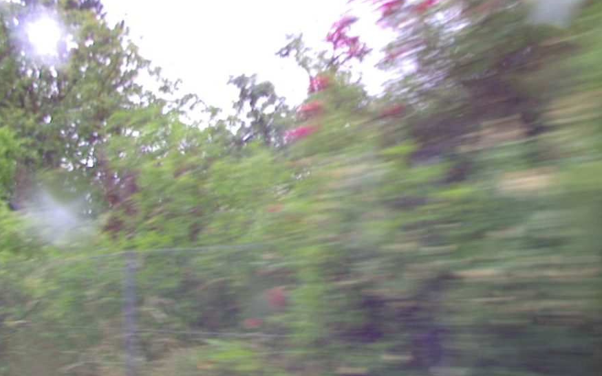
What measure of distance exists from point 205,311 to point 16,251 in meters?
2.38

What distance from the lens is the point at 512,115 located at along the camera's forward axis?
3.65 meters

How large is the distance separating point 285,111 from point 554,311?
2.71m

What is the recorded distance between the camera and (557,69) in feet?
10.6

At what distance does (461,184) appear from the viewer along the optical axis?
8.98 feet

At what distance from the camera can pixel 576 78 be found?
3.27 metres

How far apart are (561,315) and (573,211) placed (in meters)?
0.39

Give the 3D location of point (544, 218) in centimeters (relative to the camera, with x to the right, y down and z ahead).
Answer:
(94, 12, 261)

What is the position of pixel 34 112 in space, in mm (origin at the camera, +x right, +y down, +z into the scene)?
(-8234, -2202, 22017)

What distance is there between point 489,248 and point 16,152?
1282 cm

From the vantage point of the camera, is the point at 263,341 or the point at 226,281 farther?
the point at 226,281

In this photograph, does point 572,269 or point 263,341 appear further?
point 263,341

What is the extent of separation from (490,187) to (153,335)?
3925 mm

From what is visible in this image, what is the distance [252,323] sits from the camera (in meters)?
5.57

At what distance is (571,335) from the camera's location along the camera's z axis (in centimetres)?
222

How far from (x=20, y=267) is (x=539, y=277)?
579 cm

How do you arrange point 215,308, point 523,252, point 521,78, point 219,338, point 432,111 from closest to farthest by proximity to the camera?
point 523,252, point 521,78, point 432,111, point 219,338, point 215,308

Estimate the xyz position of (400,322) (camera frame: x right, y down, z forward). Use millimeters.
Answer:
(473, 621, 3175)

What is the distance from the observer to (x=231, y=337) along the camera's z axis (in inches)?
204

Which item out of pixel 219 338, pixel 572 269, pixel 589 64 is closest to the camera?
pixel 572 269

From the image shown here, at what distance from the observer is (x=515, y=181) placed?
8.60 feet

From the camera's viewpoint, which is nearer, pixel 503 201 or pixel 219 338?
pixel 503 201

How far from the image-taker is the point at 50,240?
682 cm
